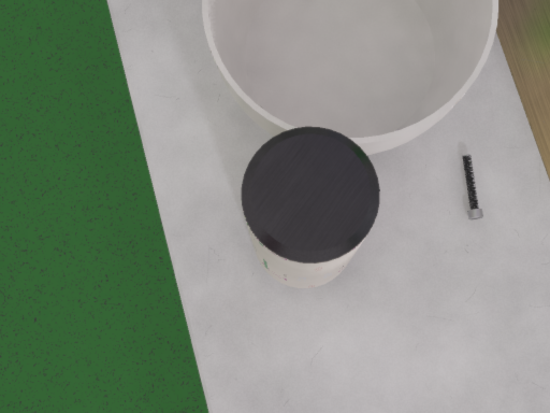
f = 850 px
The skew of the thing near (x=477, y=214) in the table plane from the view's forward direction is 2 deg.
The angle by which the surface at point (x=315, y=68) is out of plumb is 90 deg.
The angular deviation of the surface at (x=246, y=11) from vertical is 21 deg.
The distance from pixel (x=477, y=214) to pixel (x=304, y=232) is 15.9 cm.
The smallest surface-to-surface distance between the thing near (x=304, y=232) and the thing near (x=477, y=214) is 6.1 cm.
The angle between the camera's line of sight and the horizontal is 80 deg.
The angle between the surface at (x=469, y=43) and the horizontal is 81 deg.
